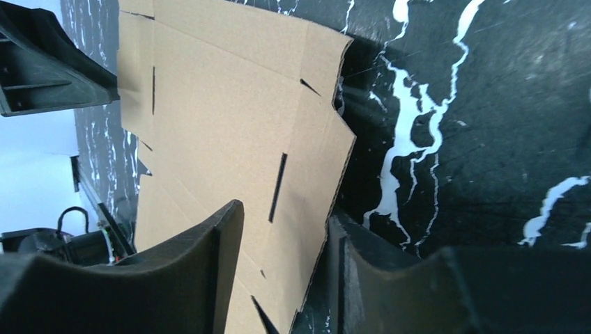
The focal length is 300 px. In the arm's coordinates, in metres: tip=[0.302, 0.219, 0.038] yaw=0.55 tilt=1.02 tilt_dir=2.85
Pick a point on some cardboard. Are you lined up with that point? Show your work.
Cardboard: pixel (228, 66)
Going straight down, the gripper lands at: (305, 199)
Offset right in the picture ~ -0.068 m
Offset up in the picture ~ 0.076 m
Picture right, in the arm's axes = (cos(yaw), sin(yaw)) = (cos(0.55), sin(0.55)) = (0.853, 0.523)
Picture up, in the arm's axes = (-sin(yaw), cos(yaw)) = (-0.523, 0.853)
Move = offset right * picture right + offset up * picture up = -0.068 * (0.853, 0.523) + 0.076 * (-0.523, 0.853) = (-0.098, 0.029) m
New position = tip + move = (0.302, 0.219) + (-0.098, 0.029) = (0.204, 0.248) m
Distance to move = sqrt((-0.098)**2 + 0.029**2) = 0.102 m
Lined up (within 0.02 m)? 0.102 >= 0.02, so no
